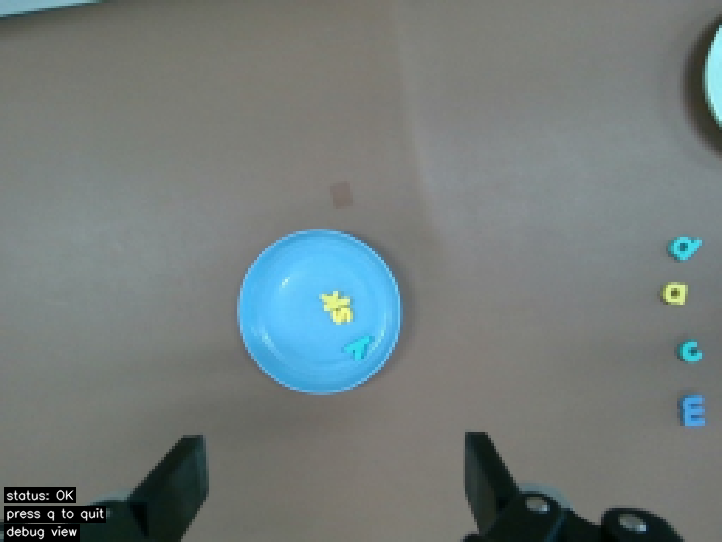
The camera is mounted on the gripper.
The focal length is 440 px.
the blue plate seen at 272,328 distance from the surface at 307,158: 21.6 cm.
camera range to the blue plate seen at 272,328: 54.9 cm.
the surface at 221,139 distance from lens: 55.1 cm.
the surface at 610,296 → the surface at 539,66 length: 29.0 cm.
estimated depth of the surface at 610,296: 52.6 cm.
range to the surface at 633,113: 51.5 cm.
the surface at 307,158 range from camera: 54.4 cm.
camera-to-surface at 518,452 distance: 54.1 cm.
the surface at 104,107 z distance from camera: 56.0 cm.
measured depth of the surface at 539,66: 52.0 cm.
